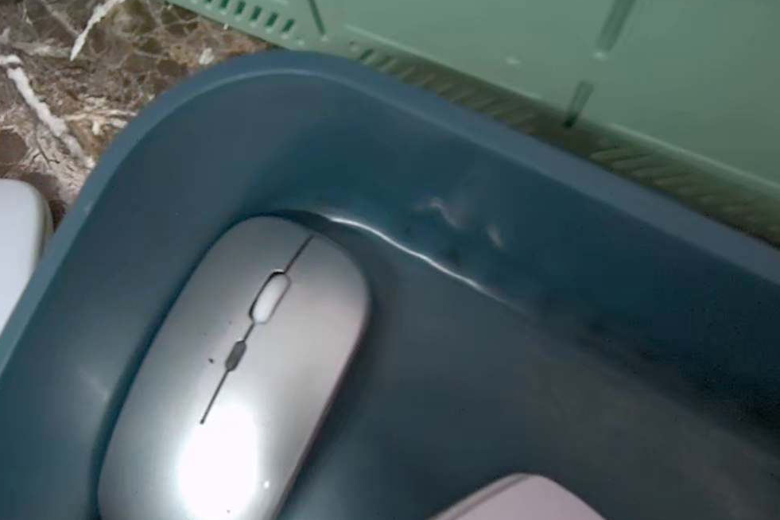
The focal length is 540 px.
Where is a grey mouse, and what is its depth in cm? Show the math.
Location: (254, 344)
Edge pixels: (142, 361), (310, 444)
Apparent size = √((310 - 142)² + (444 - 361)²) = 187 px
True size ≈ 5.6 cm
Depth = focal length × true size / apparent size = 540 × 5.6 / 187 = 16.2 cm
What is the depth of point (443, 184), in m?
0.13
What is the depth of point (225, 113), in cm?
13.1
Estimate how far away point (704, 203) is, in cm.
15.4
